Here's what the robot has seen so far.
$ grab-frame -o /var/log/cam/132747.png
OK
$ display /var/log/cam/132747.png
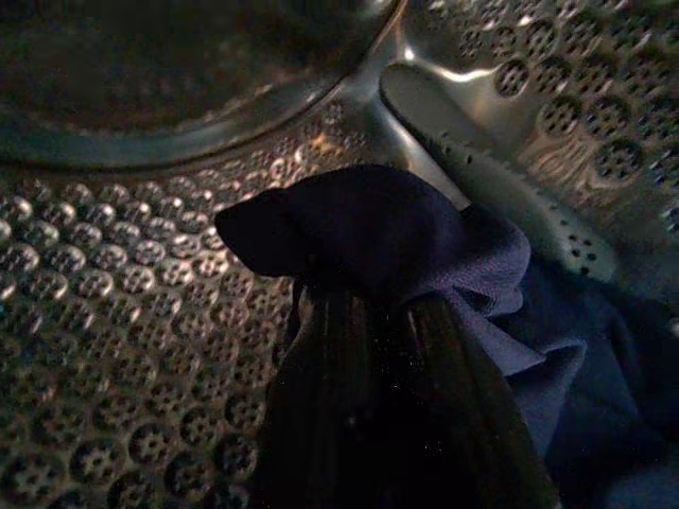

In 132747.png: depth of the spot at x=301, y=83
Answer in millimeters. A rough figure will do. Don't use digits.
Four hundred thirteen millimetres.
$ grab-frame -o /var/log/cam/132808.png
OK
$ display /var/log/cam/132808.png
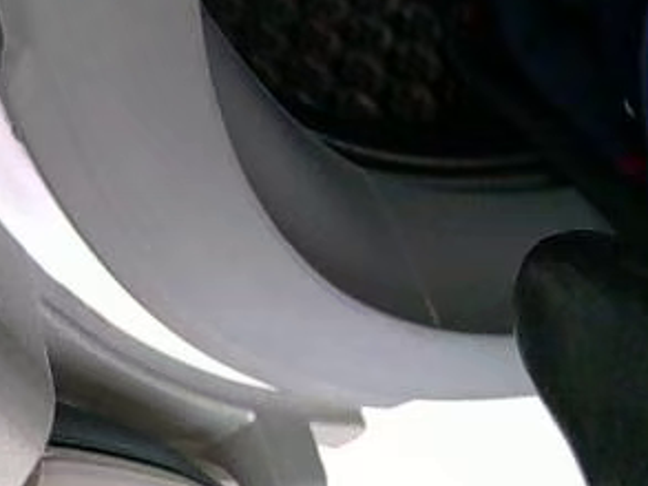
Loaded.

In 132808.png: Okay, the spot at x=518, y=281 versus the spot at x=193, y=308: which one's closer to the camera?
The spot at x=518, y=281.
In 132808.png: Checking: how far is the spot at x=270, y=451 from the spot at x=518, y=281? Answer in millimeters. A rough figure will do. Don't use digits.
One hundred nineteen millimetres.
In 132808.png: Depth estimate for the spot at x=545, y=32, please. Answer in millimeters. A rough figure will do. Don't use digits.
Three hundred seven millimetres.
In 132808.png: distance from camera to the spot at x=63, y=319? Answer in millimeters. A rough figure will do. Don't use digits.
One hundred sixty-five millimetres.
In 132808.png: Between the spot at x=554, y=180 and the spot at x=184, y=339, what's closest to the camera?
The spot at x=184, y=339.
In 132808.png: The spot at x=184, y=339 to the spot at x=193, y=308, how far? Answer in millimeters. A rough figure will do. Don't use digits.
Thirteen millimetres.
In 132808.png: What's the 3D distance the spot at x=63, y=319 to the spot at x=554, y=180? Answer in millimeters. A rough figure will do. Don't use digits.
One hundred eighty-nine millimetres.
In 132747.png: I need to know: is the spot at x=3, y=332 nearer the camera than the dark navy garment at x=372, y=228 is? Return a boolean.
False
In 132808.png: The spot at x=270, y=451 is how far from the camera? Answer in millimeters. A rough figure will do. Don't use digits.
Two hundred twelve millimetres.
